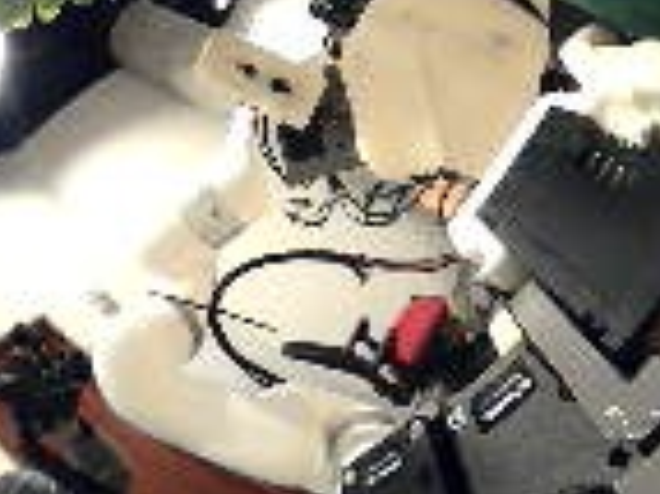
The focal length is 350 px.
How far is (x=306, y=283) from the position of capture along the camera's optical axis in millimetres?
2603

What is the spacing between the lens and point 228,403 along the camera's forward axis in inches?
14.93

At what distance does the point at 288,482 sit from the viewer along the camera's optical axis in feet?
1.26

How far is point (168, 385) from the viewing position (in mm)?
351

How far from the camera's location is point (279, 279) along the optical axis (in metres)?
2.58

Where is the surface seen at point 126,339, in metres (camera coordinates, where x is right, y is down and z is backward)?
(-0.211, 0.105, -0.343)

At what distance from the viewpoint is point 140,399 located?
0.34 meters

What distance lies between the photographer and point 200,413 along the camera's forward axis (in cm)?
36.1

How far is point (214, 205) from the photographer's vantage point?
39.8cm

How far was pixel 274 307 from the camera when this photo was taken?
2.47m
